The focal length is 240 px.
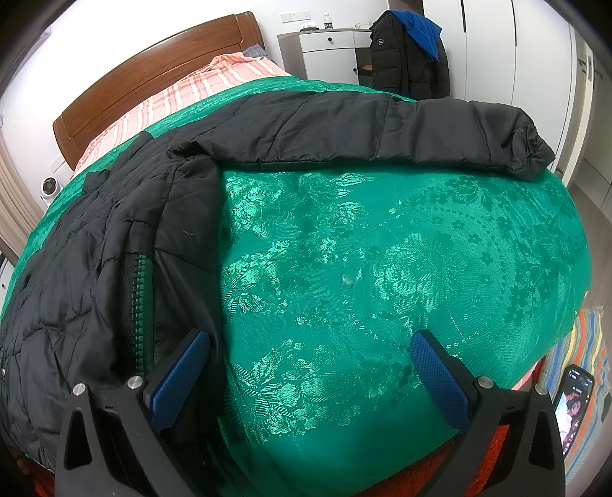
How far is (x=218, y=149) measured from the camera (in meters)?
0.190

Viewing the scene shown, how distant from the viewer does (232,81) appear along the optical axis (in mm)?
1235

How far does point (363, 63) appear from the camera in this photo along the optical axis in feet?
5.002

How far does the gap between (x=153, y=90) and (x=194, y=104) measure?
1.063 metres

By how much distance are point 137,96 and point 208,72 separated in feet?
2.183

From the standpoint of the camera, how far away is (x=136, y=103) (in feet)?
4.096

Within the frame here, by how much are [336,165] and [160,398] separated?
19.0cm

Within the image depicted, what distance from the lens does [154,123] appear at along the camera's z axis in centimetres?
95.1

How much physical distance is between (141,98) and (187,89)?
0.499 metres

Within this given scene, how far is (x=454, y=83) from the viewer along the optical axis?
1.454m

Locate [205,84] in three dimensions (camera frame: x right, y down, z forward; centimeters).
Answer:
(-76.9, -132.5, 127.5)

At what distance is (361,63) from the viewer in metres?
1.528

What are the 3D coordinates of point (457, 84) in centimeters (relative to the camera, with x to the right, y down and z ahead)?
(142.0, -169.4, 143.5)

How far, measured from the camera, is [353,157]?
175mm

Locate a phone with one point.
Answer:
(574,405)
